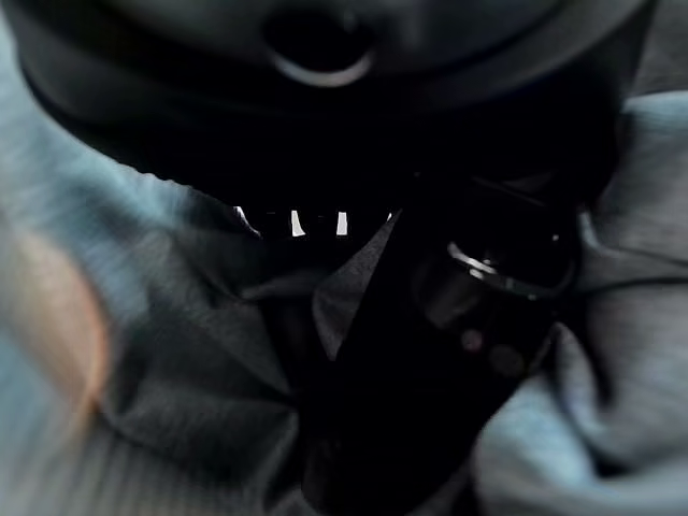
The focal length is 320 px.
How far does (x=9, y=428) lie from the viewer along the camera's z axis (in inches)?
3.75

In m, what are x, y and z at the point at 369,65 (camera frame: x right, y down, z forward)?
(0.002, -0.040, 0.063)

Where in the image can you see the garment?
[161, 323]

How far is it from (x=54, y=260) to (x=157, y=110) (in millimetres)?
70

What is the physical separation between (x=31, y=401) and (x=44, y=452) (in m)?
0.018

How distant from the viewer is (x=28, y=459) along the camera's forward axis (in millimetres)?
93

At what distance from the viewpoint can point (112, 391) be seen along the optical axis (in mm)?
62

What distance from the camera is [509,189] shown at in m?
0.087

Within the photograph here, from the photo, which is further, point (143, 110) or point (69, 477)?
point (69, 477)

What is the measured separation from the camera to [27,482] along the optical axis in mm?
89

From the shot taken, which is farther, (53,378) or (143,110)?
(53,378)

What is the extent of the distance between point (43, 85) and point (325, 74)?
5.8 centimetres

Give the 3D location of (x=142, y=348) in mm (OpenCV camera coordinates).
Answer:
(-46, 16, 69)

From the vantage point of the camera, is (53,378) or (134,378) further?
(53,378)

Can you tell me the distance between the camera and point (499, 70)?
6.2cm

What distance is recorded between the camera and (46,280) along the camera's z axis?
101mm

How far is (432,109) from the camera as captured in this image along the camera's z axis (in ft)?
0.214
